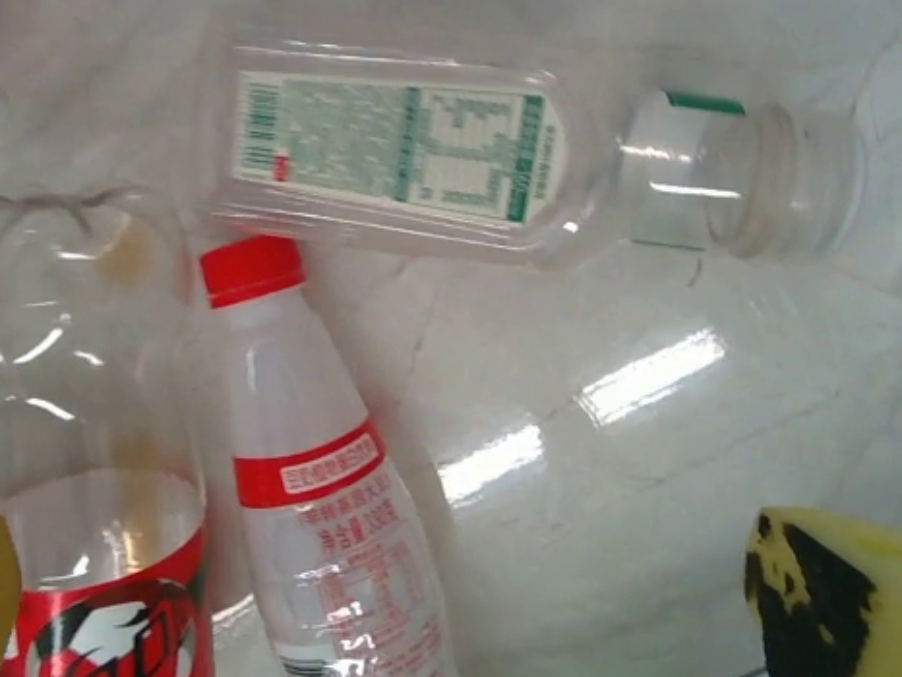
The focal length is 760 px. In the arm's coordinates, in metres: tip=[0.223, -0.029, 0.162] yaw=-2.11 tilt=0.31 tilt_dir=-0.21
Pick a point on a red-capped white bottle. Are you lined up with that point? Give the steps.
Red-capped white bottle: at (328, 511)
Going straight down, the gripper lands at: (425, 295)
Error right in the image ≈ -0.026 m
Error up in the image ≈ -0.053 m
Image right, in the arm's axes = (cos(yaw), sin(yaw)) = (cos(-2.11), sin(-2.11)) = (-0.513, -0.858)
Image up, in the arm's axes = (-sin(yaw), cos(yaw)) = (0.858, -0.513)
Move = error right × image right + error up × image up = -0.026 × (-0.513, -0.858) + (-0.053) × (0.858, -0.513) = (-0.032, 0.049) m
Target = tip + move = (0.223, -0.029) + (-0.032, 0.049) = (0.191, 0.020) m
Length of the move = √((-0.032)² + 0.049²) = 0.059 m
Lined up (within 0.02 m)? 0.059 ≥ 0.02, so no
